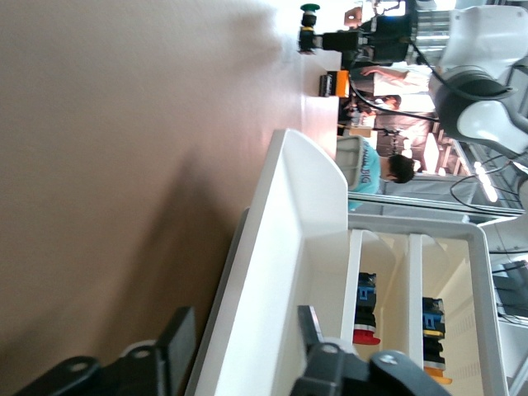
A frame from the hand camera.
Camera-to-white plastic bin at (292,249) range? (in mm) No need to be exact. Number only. 360
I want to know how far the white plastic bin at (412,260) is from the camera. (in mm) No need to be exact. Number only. 355
